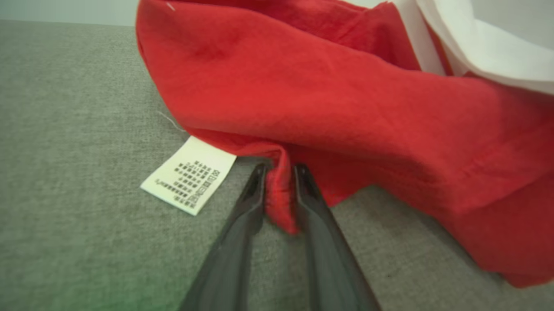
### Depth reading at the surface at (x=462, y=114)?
3 inches or so.

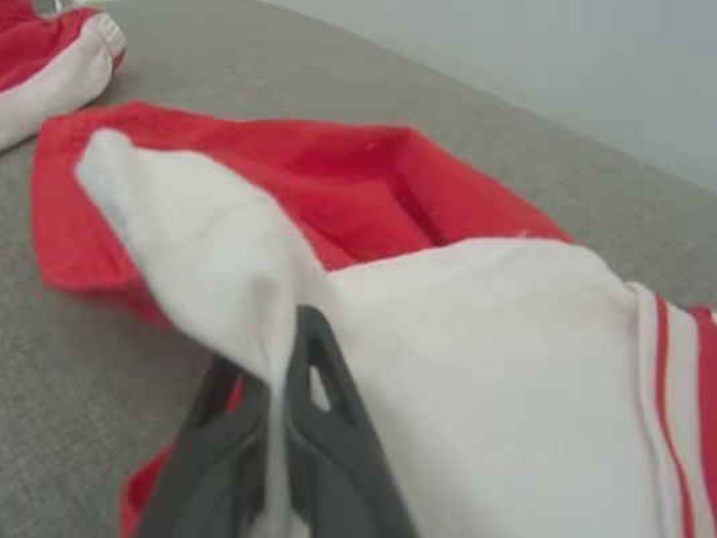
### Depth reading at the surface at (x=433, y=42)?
21 inches or so.

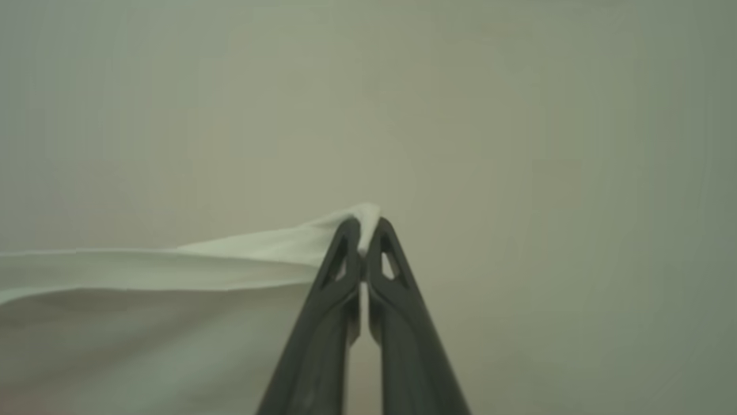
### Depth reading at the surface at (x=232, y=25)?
13 inches or so.

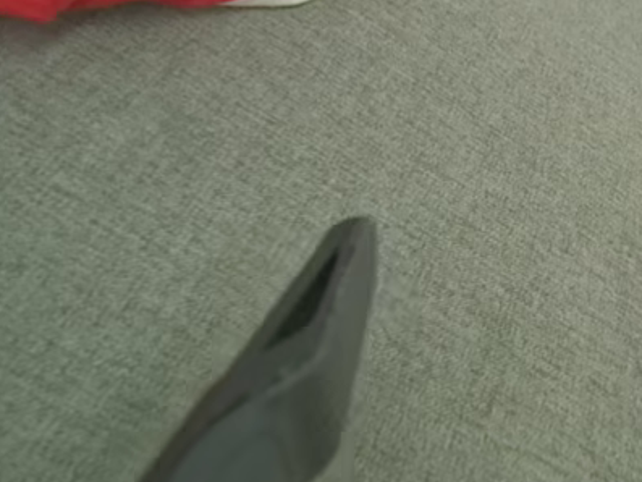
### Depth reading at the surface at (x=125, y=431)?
6 inches or so.

